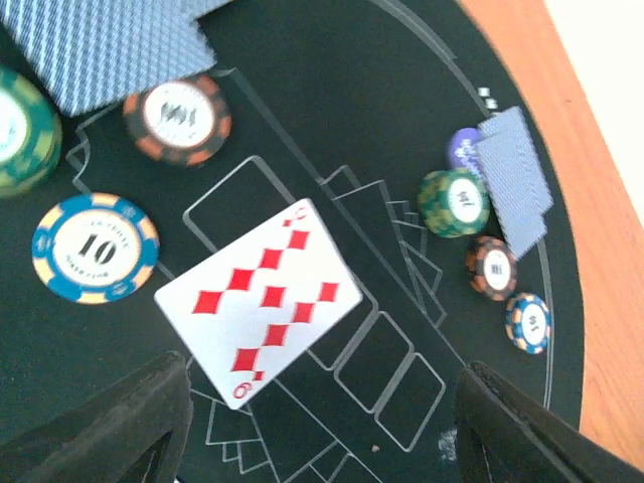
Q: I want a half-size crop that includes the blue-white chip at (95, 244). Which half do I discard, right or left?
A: Right.
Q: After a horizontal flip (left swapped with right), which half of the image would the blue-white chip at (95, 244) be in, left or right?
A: Right.
